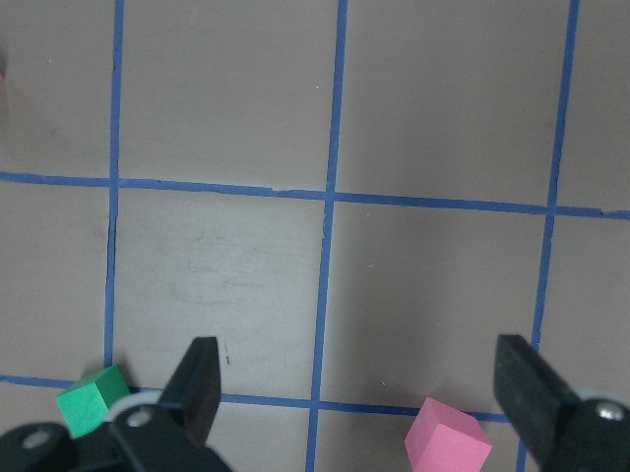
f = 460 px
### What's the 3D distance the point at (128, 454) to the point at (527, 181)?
48.8 cm.

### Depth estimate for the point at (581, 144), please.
48.7 cm.

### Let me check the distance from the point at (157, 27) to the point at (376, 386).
46.0 cm.

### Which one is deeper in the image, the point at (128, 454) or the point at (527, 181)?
The point at (527, 181).

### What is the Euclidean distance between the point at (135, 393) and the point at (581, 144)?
56.1 cm.

